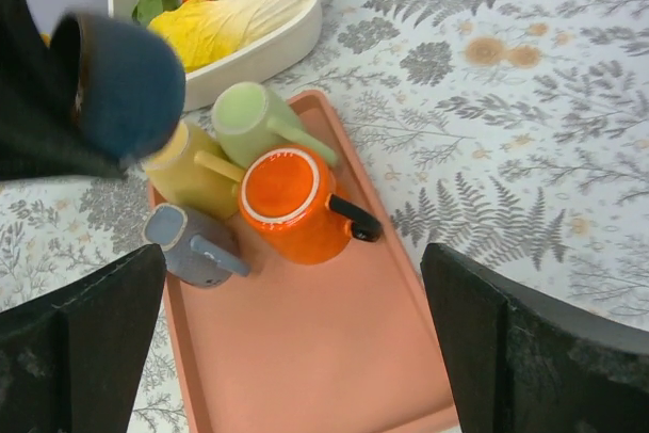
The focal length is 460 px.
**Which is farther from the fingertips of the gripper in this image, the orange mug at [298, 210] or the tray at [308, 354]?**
the tray

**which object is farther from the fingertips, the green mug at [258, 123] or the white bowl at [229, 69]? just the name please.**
the white bowl

